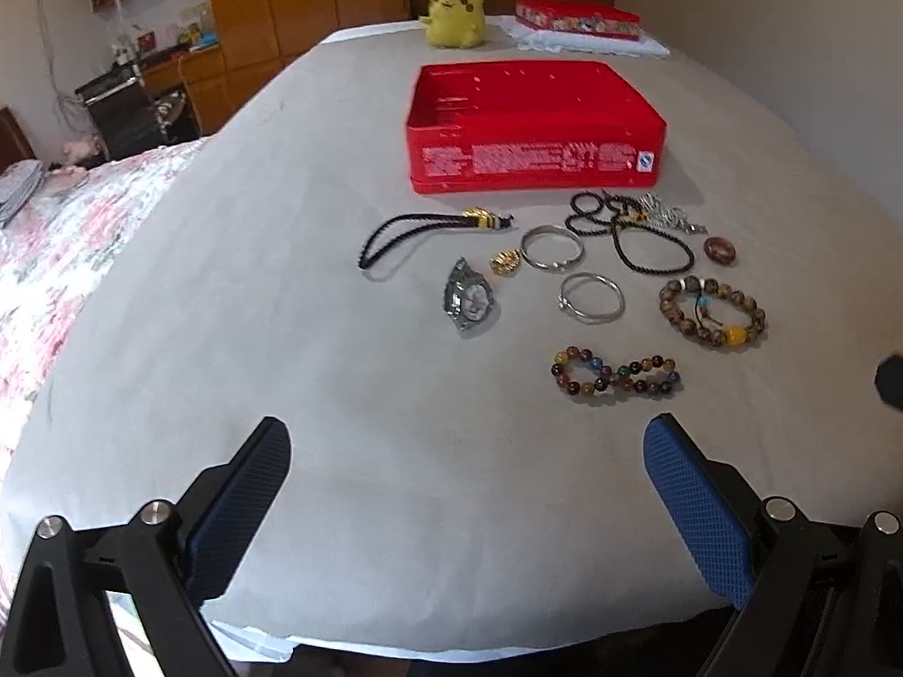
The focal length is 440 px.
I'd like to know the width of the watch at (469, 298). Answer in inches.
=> around 1.5 inches
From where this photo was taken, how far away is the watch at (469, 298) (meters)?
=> around 0.295 meters
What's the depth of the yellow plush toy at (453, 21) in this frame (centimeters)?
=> around 78.3 centimeters
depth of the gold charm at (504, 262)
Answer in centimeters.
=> around 32.3 centimeters
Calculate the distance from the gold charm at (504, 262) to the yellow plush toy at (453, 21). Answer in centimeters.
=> around 71.1 centimeters
